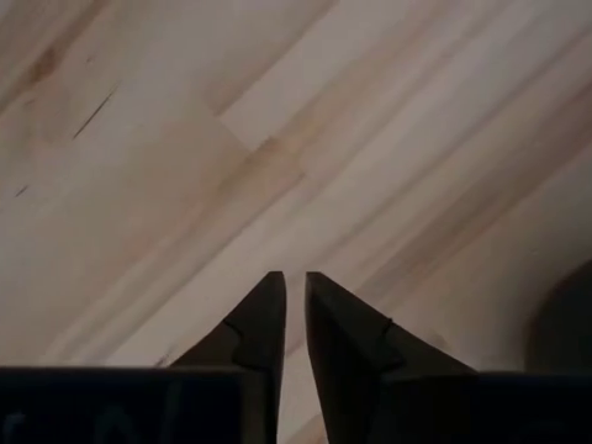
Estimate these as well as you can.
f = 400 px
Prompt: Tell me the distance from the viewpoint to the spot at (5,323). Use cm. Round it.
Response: 19cm.

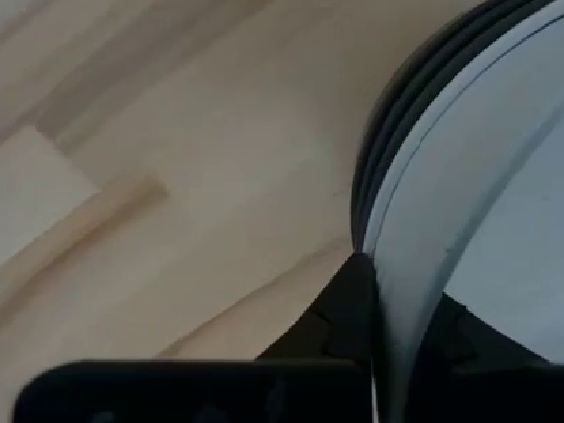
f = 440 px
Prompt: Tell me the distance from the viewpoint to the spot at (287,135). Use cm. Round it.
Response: 21cm.

